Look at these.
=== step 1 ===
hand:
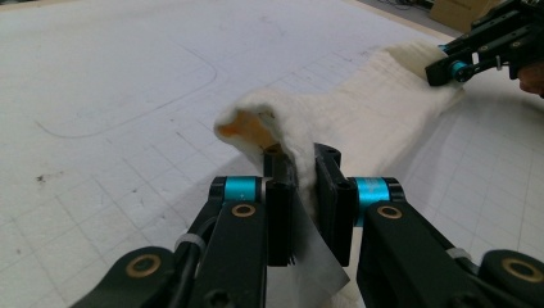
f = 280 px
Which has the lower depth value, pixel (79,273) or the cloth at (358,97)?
pixel (79,273)
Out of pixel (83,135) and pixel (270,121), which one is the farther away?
pixel (83,135)
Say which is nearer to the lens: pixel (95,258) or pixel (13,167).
pixel (95,258)
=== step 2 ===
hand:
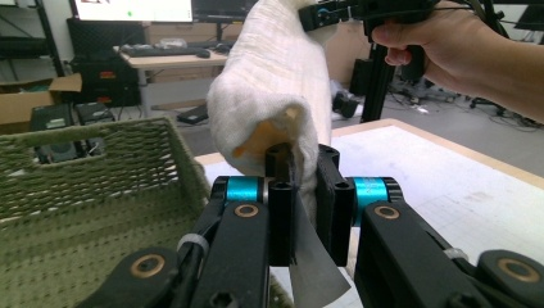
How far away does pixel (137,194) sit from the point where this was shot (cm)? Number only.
41.8
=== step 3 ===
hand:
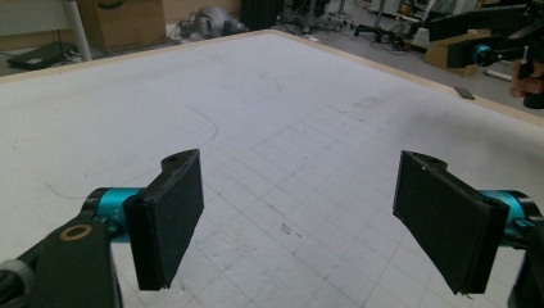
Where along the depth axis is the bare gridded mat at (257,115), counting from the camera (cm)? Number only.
31.0
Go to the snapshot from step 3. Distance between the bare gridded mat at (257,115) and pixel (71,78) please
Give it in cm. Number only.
23.2
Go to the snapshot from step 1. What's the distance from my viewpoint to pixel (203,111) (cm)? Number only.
22.0
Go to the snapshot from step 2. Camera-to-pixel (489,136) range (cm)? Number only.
256.3
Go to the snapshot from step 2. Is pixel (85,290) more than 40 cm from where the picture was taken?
No.
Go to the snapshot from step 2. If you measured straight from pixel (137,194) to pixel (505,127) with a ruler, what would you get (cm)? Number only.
351.1
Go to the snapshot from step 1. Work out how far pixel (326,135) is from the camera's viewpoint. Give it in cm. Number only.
20.1
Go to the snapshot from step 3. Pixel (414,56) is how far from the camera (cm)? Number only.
308.7
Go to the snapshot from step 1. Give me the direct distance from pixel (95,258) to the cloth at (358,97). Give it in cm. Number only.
22.0
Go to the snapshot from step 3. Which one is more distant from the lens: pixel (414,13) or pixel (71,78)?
pixel (414,13)
